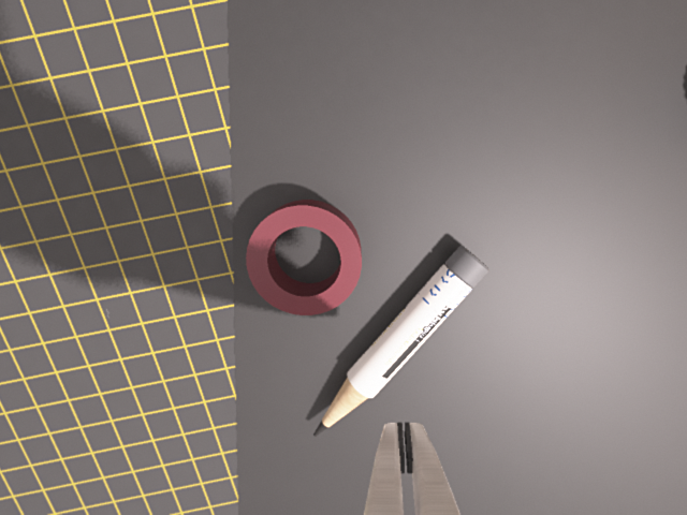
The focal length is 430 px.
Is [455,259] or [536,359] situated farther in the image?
[536,359]

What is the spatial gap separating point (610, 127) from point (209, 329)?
0.708 ft

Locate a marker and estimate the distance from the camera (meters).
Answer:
[407, 333], 0.201 meters

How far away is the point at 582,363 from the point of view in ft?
0.728

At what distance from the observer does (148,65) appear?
0.192 m

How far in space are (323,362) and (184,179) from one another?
0.363 ft

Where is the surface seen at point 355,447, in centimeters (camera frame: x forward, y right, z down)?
(23.9, 0.7, 10.5)

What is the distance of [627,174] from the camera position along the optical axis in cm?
19.5

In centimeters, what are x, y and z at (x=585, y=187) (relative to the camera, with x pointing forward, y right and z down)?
(19.8, 11.7, -3.4)

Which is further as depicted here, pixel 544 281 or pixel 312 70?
pixel 544 281

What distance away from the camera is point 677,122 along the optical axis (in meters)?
0.188

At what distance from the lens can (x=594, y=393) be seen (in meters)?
0.227

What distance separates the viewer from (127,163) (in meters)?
0.203

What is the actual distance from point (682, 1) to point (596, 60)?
1.70 inches

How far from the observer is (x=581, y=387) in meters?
0.226

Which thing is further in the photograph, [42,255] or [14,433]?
[14,433]

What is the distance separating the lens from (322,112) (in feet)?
0.634

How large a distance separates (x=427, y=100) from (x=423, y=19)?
1.28 inches
